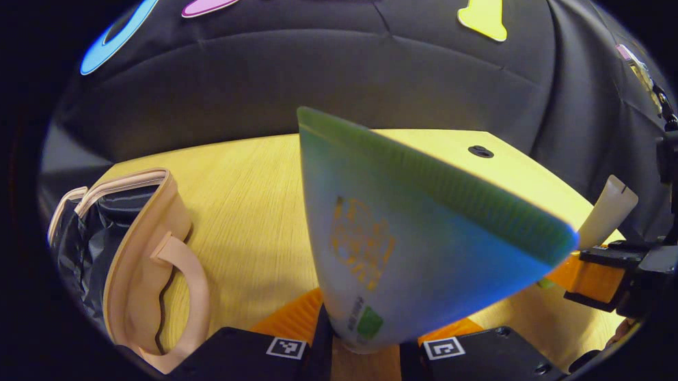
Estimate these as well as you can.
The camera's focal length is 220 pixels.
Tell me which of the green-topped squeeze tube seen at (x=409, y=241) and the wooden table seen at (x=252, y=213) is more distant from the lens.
Farther: the wooden table
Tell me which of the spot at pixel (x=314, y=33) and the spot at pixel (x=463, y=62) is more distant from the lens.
Farther: the spot at pixel (x=463, y=62)
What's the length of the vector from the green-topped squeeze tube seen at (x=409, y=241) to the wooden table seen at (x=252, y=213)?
Roughly 22.3 cm in a straight line.
